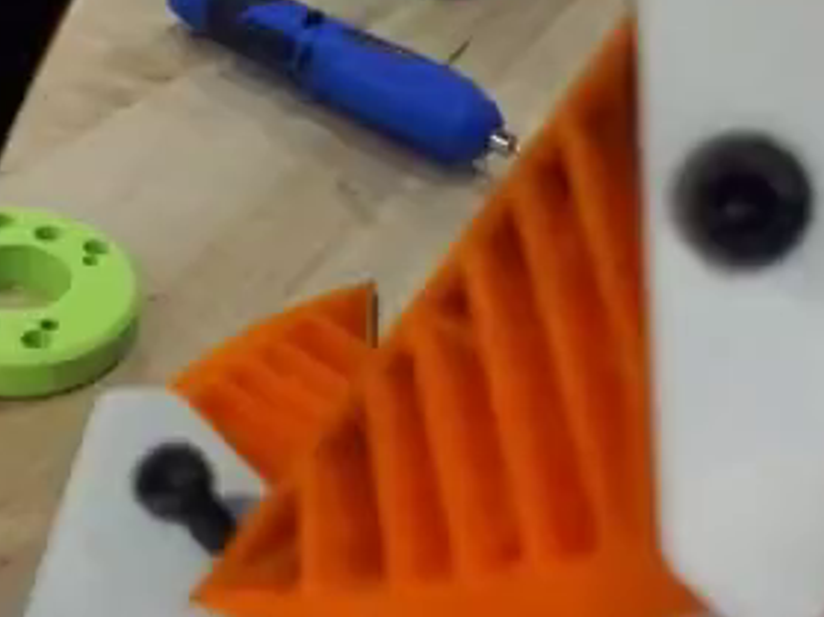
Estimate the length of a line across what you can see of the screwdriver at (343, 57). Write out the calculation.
Physical span ~ 4.3 cm
Opposite edges: (320, 104), (357, 30)
Span in pixels = sqrt((357 - 320)**2 + (104 - 30)**2) = 83 px
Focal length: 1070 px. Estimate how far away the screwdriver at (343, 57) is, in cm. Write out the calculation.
Distance from the camera = focal length * physical span / span in pixels = 1070 * 4.3 / 83 = 55.4 cm
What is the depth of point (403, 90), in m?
0.536
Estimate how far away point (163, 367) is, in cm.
39.0
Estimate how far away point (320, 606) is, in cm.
13.0
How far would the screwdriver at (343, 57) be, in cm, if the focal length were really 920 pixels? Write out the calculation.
Distance from the camera = focal length * physical span / span in pixels = 920 * 4.3 / 83 = 47.7 cm
